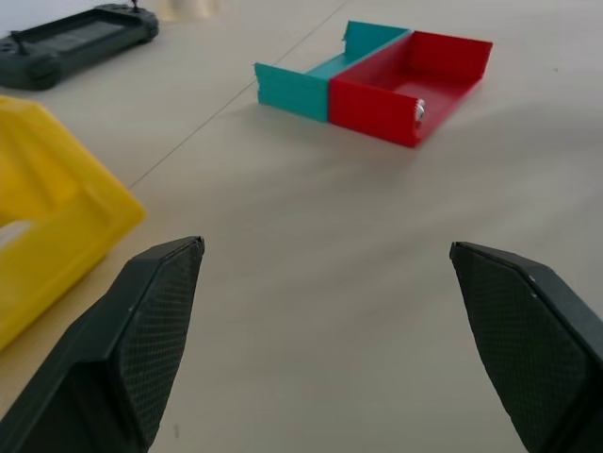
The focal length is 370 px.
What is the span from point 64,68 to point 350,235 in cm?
40.0

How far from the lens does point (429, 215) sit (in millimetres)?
232

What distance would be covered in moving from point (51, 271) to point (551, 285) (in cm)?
19.0

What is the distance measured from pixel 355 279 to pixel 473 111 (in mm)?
228

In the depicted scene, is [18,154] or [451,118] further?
[451,118]

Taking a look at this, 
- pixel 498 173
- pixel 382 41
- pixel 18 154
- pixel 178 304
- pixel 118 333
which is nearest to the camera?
pixel 118 333

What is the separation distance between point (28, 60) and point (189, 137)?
24.0 centimetres

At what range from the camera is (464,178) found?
0.259 meters

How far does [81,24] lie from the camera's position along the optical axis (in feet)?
1.661

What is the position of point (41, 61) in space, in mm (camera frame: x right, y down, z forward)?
(-288, -186, 408)

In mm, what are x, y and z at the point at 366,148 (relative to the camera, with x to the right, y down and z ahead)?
(52, -64, 297)

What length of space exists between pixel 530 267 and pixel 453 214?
0.543ft

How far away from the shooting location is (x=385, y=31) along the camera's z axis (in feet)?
1.275

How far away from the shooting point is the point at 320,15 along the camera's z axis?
0.581 m

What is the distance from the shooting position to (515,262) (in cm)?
7.7

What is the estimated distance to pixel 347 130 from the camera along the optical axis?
0.319 meters

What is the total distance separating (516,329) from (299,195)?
0.194 metres

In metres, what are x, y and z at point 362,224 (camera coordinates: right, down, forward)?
(0.038, -0.003, 0.230)

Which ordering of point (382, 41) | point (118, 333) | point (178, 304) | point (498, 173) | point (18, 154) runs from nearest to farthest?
point (118, 333) < point (178, 304) < point (18, 154) < point (498, 173) < point (382, 41)

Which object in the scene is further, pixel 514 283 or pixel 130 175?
pixel 130 175

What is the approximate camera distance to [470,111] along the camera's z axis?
333 millimetres

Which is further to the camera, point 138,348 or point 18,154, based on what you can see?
point 18,154

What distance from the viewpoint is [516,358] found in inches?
2.83
